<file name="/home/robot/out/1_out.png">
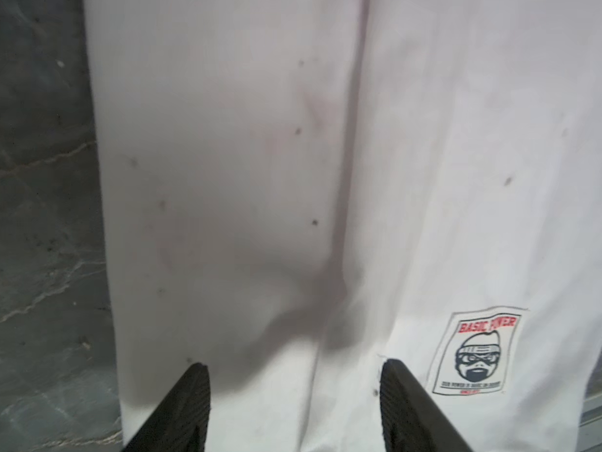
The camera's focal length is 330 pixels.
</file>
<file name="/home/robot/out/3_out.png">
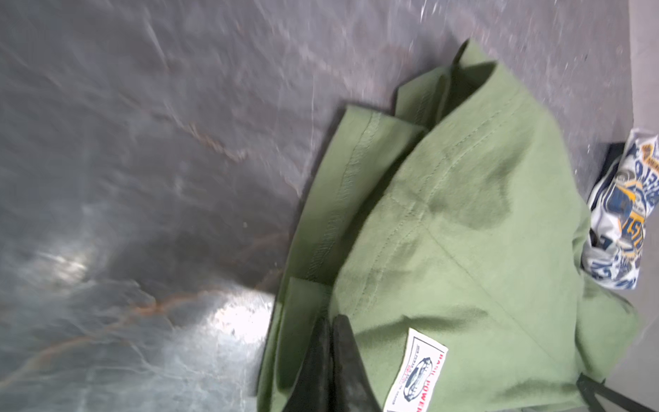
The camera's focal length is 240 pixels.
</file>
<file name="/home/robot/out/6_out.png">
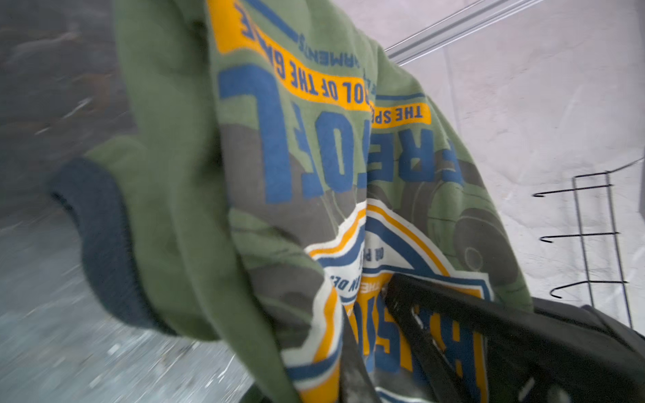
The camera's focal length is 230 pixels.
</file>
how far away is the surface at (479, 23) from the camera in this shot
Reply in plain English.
The picture puts the surface at (479, 23) at a depth of 0.406 m.
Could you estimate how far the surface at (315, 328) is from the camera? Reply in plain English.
The z-distance from the camera to the surface at (315, 328) is 0.059 m.
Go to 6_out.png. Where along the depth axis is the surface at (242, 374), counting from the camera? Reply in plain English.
The surface at (242, 374) sits 0.217 m from the camera.
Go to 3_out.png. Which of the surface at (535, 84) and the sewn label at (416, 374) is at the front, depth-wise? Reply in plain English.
Between the surface at (535, 84) and the sewn label at (416, 374), the lens is nearest to the sewn label at (416, 374).
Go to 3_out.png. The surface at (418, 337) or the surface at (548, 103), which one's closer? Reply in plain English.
Looking at the surface at (548, 103) and the surface at (418, 337), what sits nearer the lens is the surface at (418, 337).
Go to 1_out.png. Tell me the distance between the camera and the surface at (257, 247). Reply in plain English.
Along the camera's viewing axis, the surface at (257, 247) is 0.107 m out.
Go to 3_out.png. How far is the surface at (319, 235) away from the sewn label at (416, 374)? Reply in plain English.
The 3D distance between the surface at (319, 235) and the sewn label at (416, 374) comes to 0.113 m.
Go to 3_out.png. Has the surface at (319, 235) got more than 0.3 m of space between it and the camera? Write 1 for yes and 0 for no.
0
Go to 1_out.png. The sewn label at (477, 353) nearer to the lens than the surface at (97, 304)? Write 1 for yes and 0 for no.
0
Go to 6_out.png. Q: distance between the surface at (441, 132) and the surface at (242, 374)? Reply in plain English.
The estimated distance from the surface at (242, 374) to the surface at (441, 132) is 0.249 m.
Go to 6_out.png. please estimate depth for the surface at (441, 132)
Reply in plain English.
From the lens, the surface at (441, 132) is about 0.115 m away.
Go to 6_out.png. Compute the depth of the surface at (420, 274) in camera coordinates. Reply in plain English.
The camera is separated from the surface at (420, 274) by 0.106 m.
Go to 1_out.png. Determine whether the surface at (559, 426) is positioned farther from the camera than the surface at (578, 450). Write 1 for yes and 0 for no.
0
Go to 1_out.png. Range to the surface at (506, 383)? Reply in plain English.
The estimated depth of the surface at (506, 383) from the camera is 0.144 m.
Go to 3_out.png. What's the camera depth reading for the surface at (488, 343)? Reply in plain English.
The camera's distance to the surface at (488, 343) comes out to 0.188 m.
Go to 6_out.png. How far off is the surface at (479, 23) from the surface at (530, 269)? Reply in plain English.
Measured point to point, the surface at (530, 269) and the surface at (479, 23) are 0.439 m apart.
